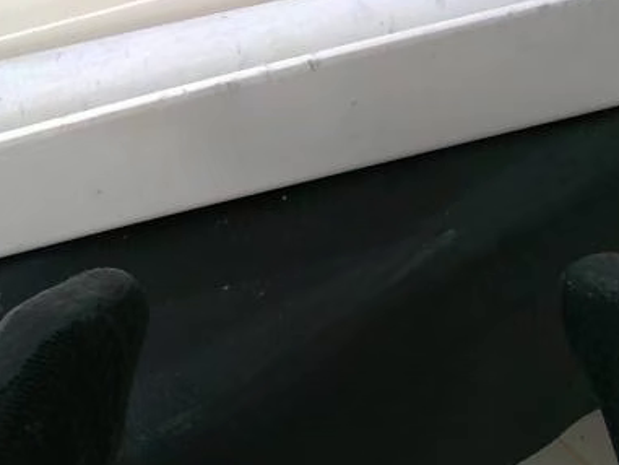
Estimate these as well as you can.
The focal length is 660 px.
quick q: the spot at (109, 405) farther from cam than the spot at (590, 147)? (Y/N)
N

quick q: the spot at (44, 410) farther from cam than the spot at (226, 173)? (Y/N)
N

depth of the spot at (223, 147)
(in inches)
6.5 inches

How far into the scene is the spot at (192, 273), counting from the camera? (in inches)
6.6 inches

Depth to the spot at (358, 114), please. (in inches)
6.5 inches

